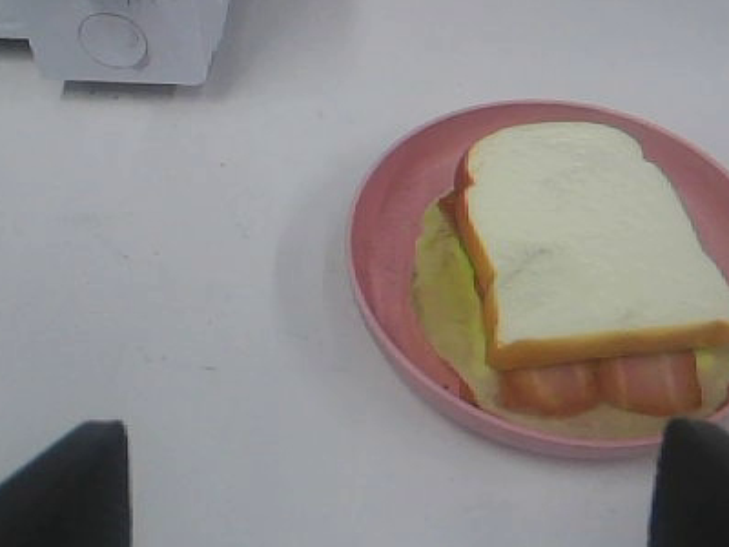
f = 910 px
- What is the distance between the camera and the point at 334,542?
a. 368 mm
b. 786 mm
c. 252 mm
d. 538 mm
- a
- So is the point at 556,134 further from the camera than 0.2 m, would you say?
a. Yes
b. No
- a
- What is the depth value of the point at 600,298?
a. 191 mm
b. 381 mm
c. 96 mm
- b
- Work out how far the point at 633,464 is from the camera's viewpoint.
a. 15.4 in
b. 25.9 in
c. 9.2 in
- a
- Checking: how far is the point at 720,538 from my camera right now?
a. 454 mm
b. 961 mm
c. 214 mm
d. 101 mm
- d
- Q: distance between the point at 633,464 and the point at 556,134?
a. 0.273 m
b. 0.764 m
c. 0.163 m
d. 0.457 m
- c
